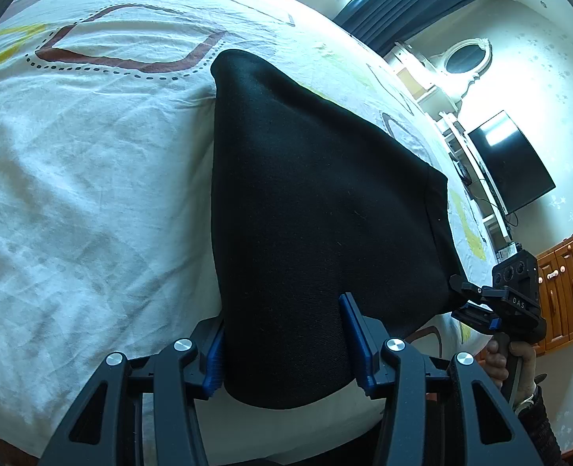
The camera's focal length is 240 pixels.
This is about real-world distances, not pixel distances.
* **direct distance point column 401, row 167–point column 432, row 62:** 315.9 cm
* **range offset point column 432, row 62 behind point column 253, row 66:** 186.7 cm
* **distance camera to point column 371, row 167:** 18.4 cm
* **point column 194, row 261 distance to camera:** 11.9 cm
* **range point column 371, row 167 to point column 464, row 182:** 194.2 cm
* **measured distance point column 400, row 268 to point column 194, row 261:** 13.3 cm
